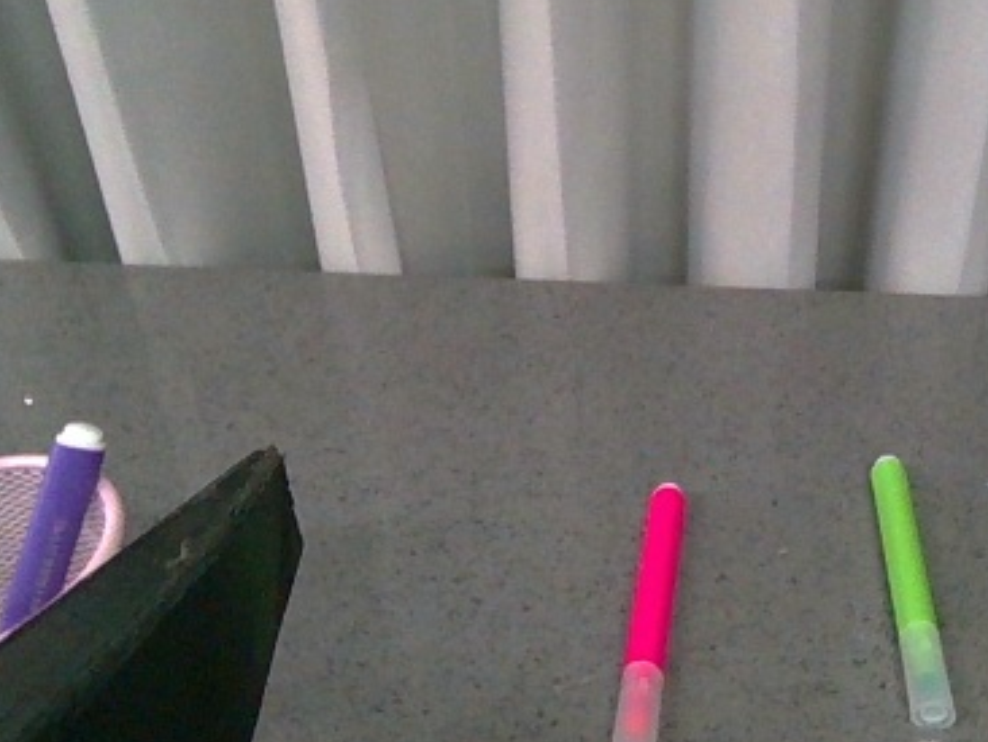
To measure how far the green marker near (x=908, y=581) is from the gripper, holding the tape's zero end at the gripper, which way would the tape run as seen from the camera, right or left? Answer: right
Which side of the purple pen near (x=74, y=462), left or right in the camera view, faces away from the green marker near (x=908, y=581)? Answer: left
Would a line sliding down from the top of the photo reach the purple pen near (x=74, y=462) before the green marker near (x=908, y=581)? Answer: yes
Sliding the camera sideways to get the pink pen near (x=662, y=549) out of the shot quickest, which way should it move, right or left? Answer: left
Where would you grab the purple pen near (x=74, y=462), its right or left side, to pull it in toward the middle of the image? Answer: right
